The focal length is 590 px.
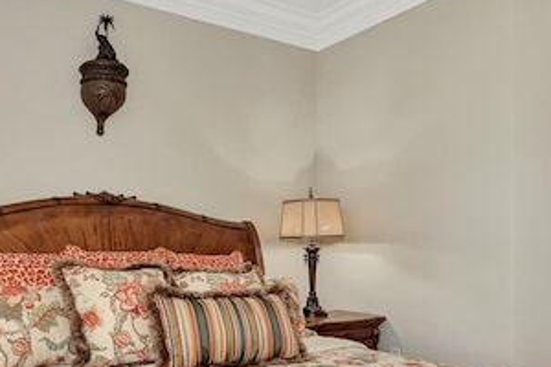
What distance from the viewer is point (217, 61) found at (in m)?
4.03

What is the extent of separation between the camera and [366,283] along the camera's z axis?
13.6ft

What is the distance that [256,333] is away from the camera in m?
2.34

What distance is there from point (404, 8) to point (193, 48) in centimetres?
140

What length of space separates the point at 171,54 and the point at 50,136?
1004 mm

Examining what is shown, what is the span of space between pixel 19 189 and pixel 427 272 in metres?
2.51

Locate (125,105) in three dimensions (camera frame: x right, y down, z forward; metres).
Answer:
(-0.91, -0.46, 3.51)

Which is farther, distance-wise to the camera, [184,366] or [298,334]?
[298,334]

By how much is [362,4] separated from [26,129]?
2.41m

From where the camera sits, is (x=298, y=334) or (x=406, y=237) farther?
(x=406, y=237)

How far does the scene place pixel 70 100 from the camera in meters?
3.28

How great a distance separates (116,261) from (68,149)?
812 mm

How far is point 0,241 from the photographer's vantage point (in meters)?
2.78

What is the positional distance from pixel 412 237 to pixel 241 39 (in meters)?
1.77

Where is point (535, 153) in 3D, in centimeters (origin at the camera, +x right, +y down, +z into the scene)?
(142, -15, 352)

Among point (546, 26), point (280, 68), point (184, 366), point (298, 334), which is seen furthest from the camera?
point (280, 68)

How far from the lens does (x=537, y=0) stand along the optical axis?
3.60m

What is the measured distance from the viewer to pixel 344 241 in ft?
14.2

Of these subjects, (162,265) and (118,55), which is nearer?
(162,265)

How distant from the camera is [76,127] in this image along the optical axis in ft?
10.8

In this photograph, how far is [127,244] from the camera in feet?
10.6

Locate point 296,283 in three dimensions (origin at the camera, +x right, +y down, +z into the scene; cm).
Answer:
(14, 74, 428)

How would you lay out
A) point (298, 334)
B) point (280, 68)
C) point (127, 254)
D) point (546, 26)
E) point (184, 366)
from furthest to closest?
point (280, 68) > point (546, 26) > point (127, 254) > point (298, 334) > point (184, 366)
